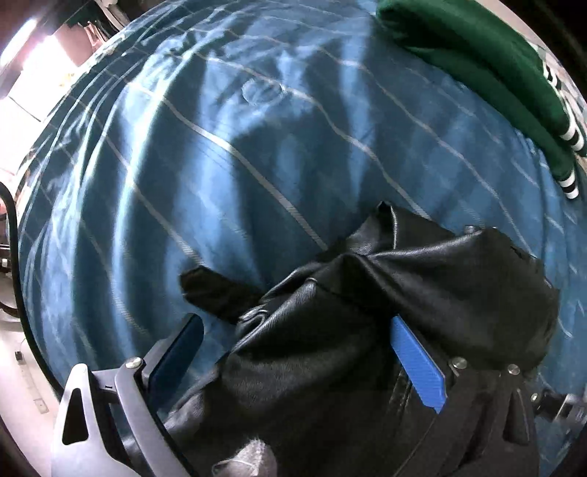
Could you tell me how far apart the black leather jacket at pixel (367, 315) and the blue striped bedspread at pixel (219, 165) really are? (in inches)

5.1

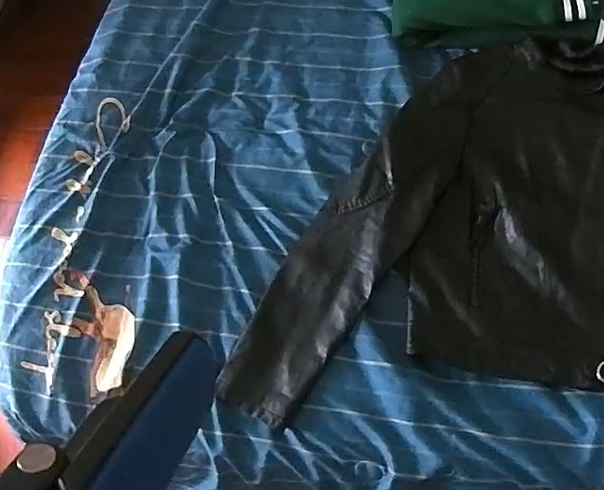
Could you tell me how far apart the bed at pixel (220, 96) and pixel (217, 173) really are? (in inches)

5.6

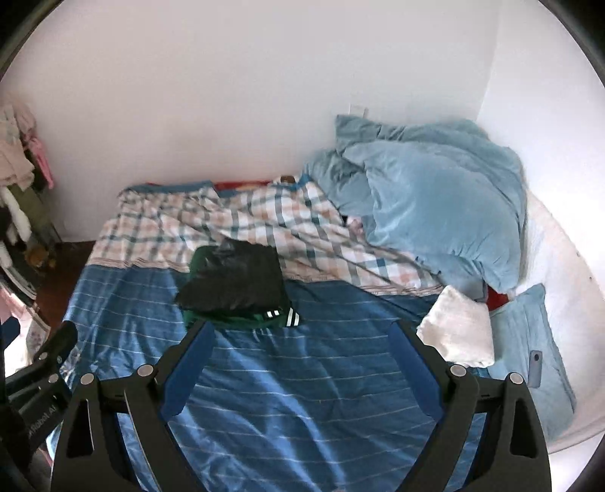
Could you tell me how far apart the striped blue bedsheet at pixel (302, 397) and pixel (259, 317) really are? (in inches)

10.3

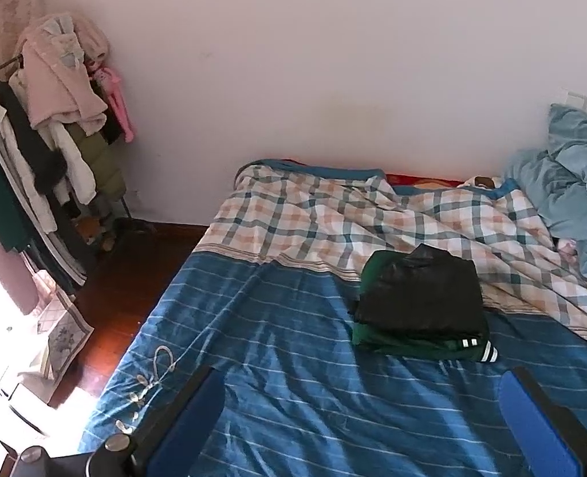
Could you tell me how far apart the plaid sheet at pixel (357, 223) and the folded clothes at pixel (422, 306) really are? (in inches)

18.1

